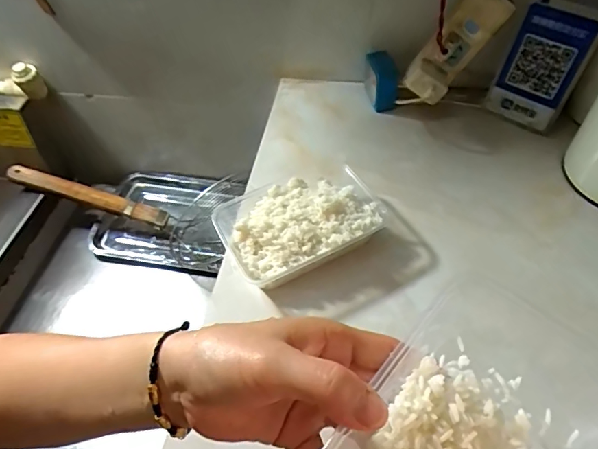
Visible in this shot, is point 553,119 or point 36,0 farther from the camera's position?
point 36,0

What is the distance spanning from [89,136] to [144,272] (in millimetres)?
314

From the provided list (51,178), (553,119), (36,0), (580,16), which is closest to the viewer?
(580,16)

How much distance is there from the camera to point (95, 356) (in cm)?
27.1

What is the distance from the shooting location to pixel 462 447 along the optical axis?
214mm

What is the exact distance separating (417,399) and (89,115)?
0.81 meters

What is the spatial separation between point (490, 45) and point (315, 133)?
0.783ft

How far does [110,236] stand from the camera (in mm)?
821

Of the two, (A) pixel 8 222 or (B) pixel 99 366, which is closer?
(B) pixel 99 366

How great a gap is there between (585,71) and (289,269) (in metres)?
0.42

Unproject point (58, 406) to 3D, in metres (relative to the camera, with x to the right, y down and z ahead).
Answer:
(-0.144, 0.109, 0.271)

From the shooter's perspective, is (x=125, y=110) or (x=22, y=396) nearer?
(x=22, y=396)

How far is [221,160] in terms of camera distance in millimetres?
1082

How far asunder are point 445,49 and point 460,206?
0.19 metres

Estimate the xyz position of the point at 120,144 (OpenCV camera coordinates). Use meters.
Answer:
(-0.366, -0.164, 0.922)

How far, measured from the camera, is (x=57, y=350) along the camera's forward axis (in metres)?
0.30

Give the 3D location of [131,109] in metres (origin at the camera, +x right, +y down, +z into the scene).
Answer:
(-0.308, -0.211, 0.828)

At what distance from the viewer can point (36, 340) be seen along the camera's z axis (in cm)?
31.4

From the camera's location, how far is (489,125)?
1.943ft

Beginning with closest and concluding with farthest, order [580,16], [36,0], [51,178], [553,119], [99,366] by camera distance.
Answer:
[99,366]
[580,16]
[553,119]
[36,0]
[51,178]

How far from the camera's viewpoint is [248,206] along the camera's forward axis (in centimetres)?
49.2

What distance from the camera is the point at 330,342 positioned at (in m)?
0.24

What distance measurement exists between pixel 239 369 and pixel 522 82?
537 mm
